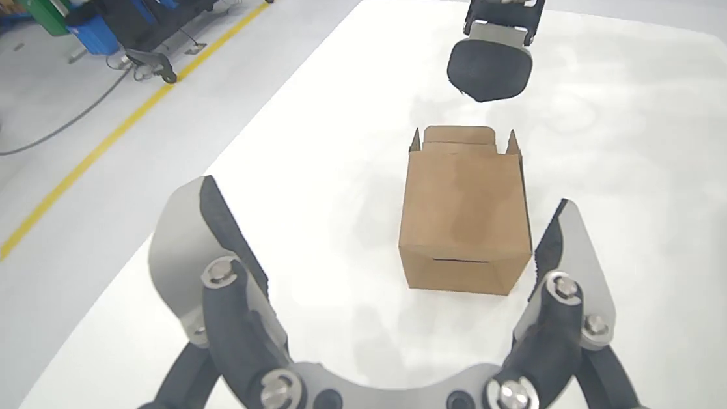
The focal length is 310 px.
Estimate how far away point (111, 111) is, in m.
1.667
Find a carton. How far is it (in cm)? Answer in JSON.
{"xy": [465, 216], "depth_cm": 20.5}
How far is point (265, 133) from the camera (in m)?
0.393
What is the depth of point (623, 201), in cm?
28.8
